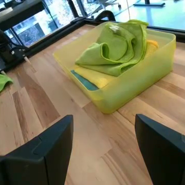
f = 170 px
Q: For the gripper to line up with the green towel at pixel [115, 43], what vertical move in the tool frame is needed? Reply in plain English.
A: Target offset 2.8 cm up.
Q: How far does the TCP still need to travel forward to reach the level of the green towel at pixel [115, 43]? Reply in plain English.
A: About 28.6 cm along the axis.
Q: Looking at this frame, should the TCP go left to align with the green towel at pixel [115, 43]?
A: no
